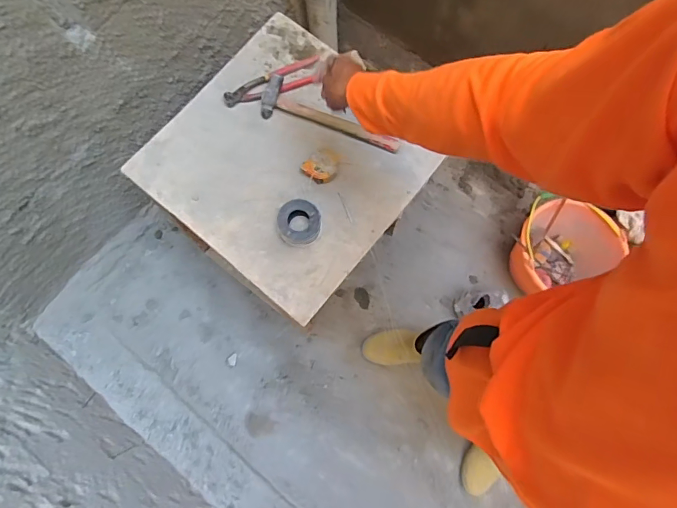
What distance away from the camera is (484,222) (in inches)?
56.45

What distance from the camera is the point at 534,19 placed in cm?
106.5

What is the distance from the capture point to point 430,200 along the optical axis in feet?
4.76

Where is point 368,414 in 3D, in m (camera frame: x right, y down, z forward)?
(0.086, 0.468, 1.285)

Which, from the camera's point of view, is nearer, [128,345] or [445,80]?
[445,80]

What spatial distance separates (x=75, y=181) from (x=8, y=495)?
0.66 m

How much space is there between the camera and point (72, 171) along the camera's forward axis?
3.251 ft

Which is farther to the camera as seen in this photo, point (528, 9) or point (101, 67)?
point (528, 9)

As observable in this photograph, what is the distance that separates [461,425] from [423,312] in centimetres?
78.6

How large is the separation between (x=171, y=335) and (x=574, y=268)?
1269 millimetres

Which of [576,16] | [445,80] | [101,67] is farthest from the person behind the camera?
[576,16]

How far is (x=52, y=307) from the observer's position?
1253 millimetres

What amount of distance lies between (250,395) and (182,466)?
0.839 ft

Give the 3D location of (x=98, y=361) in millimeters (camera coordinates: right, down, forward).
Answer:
(-709, 317, 1266)

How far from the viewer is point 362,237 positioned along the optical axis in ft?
2.82

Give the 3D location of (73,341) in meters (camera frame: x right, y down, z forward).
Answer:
(-0.797, 0.260, 1.282)

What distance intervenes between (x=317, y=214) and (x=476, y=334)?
16.11 inches

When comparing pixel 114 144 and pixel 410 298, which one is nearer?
pixel 114 144

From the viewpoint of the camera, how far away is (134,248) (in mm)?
1383

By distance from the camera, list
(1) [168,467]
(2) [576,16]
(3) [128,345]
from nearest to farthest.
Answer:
1. (2) [576,16]
2. (1) [168,467]
3. (3) [128,345]

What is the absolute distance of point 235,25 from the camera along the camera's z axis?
3.704 feet

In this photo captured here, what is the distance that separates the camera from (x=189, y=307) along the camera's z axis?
1.38 meters

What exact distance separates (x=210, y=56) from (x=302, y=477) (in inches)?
46.63
